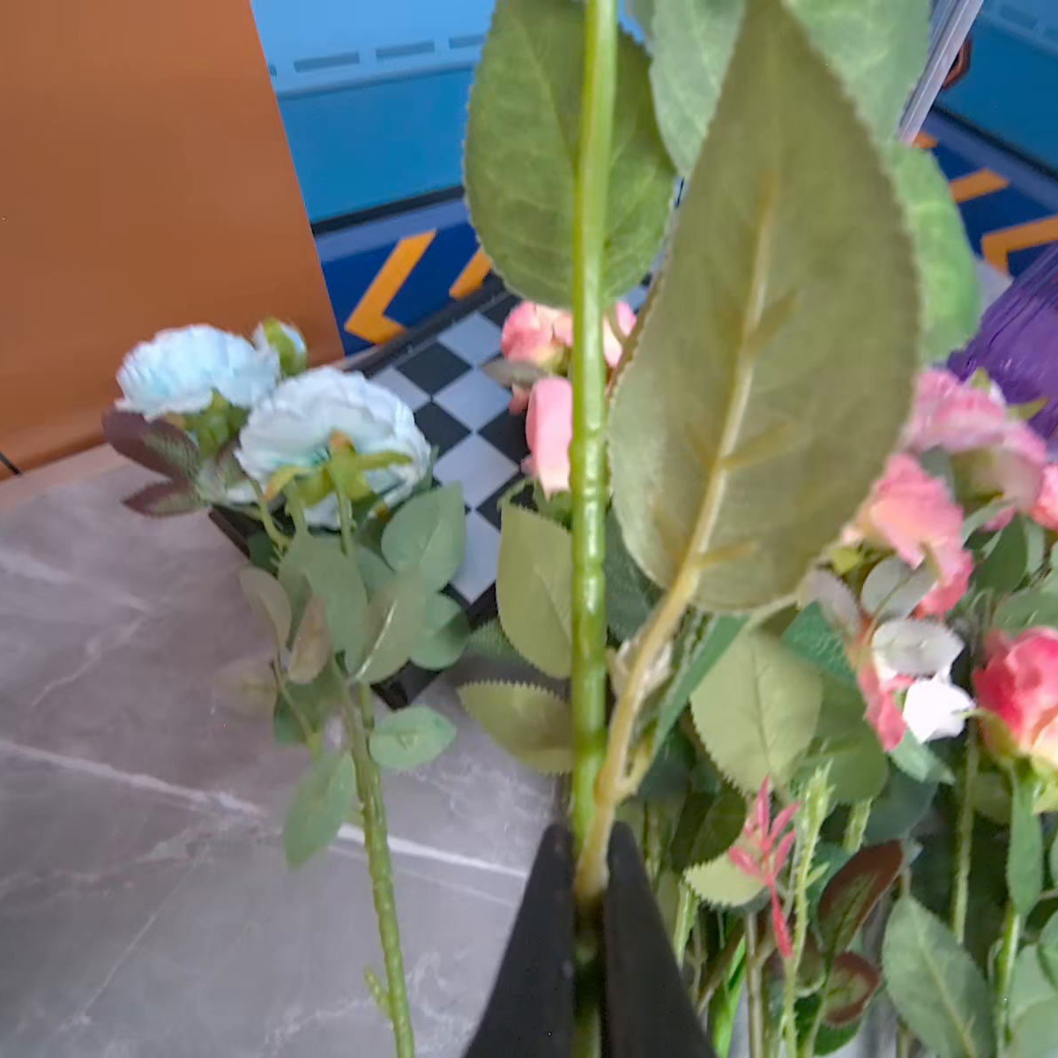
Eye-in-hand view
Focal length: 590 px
- To turn away from the pale blue bloom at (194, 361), should the wrist camera pan right or left?
- Right
- To move the pale blue bloom farther from the frame's centre, would a right or left pan of the camera help?
- Right
